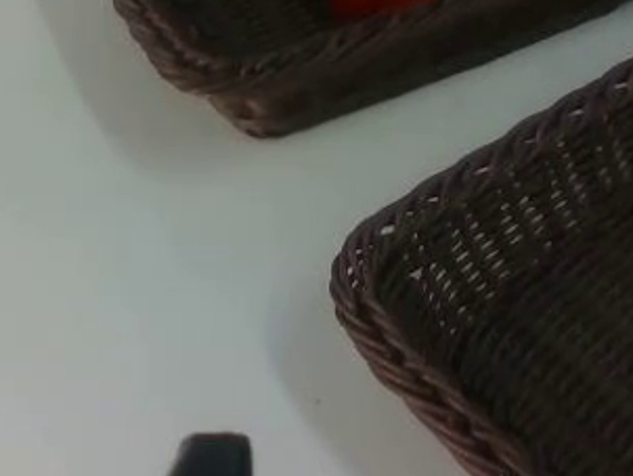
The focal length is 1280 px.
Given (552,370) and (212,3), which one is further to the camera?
(212,3)

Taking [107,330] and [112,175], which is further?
[112,175]

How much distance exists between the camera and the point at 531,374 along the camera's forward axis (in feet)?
1.586

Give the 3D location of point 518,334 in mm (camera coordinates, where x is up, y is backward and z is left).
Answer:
(-36, -493, -77)

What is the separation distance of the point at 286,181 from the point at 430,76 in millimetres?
84

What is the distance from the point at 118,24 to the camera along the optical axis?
623 mm

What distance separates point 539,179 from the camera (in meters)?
0.495

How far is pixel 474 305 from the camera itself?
1.629ft

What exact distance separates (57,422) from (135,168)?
0.126 meters

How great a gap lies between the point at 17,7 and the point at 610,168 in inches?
11.94

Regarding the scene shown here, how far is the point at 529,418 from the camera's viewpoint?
0.473 m

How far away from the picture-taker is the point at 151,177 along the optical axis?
56.4 centimetres

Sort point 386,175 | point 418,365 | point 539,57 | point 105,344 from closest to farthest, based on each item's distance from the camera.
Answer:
1. point 418,365
2. point 105,344
3. point 386,175
4. point 539,57

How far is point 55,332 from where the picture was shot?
1.699ft

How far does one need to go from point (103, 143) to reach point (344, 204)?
0.115m

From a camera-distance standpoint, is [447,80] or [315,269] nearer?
[315,269]

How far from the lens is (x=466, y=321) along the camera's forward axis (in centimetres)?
49.4

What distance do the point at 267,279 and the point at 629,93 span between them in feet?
0.531

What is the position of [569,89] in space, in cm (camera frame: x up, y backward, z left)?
(6.8, -58.5, -11.4)

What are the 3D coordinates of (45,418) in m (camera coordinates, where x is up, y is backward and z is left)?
(-0.069, -0.495, 0.104)

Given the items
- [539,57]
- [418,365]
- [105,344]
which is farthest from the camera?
[539,57]

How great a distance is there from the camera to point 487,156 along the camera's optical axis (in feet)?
1.587

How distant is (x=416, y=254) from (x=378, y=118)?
12.1cm
